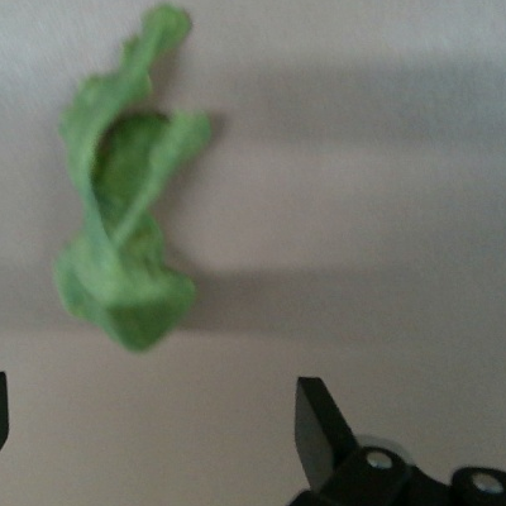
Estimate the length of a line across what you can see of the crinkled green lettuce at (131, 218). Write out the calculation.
Real size ≈ 12.4 cm
Endpoints: (127, 348), (138, 36)
Size in the image = √((138 - 127)² + (348 - 36)²) = 312 px
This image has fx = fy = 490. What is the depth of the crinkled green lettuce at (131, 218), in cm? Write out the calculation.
Depth = focal length × real size / size in the image = 490 × 12.4 / 312 = 19.5 cm
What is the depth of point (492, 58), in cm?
18.7
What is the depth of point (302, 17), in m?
0.188
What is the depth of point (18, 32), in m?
0.198
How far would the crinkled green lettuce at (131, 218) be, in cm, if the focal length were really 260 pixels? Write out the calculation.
Depth = focal length × real size / size in the image = 260 × 12.4 / 312 = 10.3 cm
